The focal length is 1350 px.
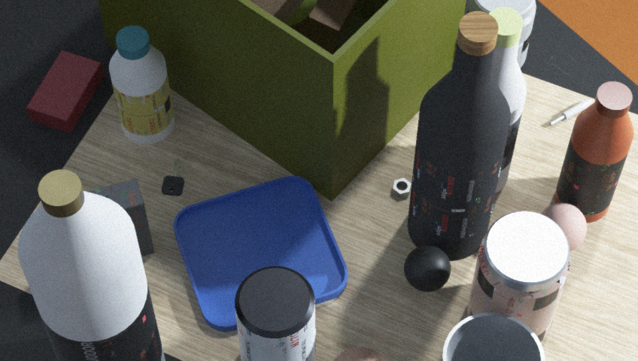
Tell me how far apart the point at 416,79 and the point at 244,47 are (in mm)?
187

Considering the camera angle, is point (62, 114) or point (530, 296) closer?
point (530, 296)

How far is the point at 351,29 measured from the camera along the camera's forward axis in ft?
4.611

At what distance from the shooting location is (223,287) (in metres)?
1.245

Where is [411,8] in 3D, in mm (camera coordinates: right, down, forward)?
(81, -150, 1183)

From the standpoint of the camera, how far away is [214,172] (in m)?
1.315

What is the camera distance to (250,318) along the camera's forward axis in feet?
3.596

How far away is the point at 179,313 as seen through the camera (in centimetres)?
123.4

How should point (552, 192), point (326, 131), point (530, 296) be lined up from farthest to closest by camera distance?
point (552, 192), point (326, 131), point (530, 296)

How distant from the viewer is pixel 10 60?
4.559 ft

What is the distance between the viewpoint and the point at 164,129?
1326 mm

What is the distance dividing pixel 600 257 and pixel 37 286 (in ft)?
1.784

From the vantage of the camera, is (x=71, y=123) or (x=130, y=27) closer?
(x=130, y=27)

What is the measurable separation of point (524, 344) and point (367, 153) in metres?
0.261

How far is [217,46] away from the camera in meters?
1.233

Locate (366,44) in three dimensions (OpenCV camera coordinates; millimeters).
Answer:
(40, -115, 1146)

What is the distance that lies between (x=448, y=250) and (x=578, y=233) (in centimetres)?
11.9

